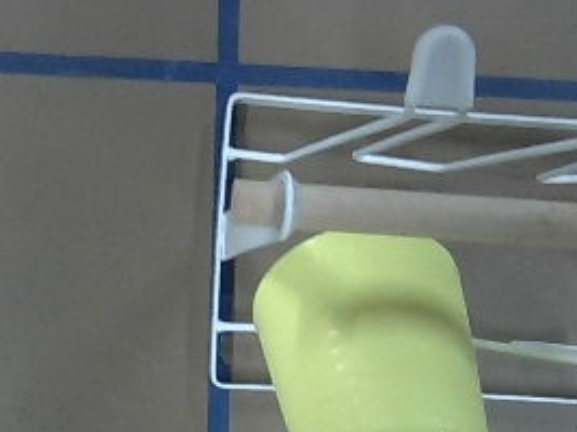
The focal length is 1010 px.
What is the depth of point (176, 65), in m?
0.453
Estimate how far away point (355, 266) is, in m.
0.331
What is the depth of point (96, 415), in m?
0.450
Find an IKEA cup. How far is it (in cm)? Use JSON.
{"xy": [364, 327], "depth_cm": 31.9}
